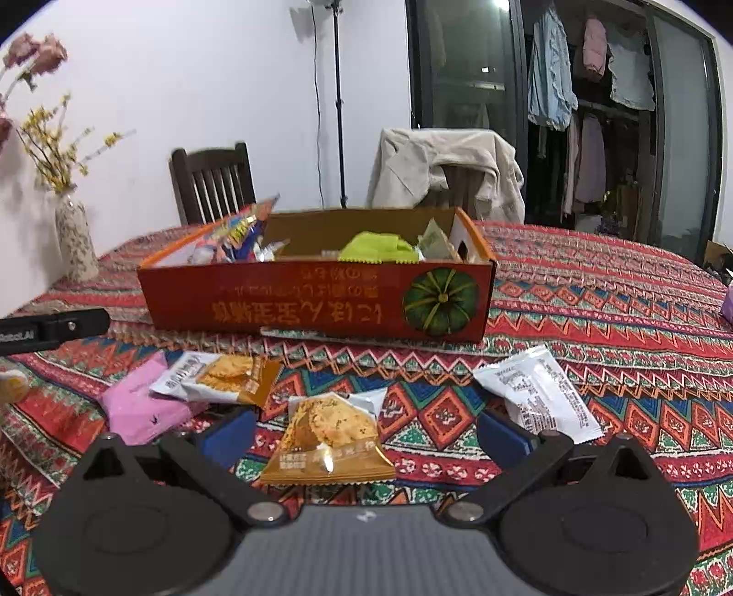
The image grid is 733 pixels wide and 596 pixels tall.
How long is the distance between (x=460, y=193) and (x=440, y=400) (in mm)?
1097

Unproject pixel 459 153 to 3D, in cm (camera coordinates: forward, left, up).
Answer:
(104.2, -31.9, 61.6)

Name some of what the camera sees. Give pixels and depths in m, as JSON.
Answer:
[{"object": "white packet", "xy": [536, 394], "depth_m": 0.193}, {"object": "brown cracker packet", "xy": [328, 436], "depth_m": 0.145}, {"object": "pink packet", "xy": [138, 404], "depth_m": 0.185}, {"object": "patterned worktop", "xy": [596, 298], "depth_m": 0.340}]

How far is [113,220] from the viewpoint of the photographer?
0.649 m

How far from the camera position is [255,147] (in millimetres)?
1214

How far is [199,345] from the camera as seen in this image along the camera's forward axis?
0.283m

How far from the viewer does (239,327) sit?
294 millimetres

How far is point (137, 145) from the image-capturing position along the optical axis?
659mm

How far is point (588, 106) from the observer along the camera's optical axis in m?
2.090

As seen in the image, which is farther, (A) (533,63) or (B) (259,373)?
(A) (533,63)

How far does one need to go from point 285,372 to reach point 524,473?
0.674 ft

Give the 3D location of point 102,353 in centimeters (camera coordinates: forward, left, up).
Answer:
(27.3, 27.3, -2.3)

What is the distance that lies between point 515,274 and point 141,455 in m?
0.430

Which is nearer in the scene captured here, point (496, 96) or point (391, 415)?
point (391, 415)

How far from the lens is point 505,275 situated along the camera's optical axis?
0.398m

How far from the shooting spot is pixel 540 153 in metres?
2.514

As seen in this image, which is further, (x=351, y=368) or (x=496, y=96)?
(x=496, y=96)

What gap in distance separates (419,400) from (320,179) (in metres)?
1.800
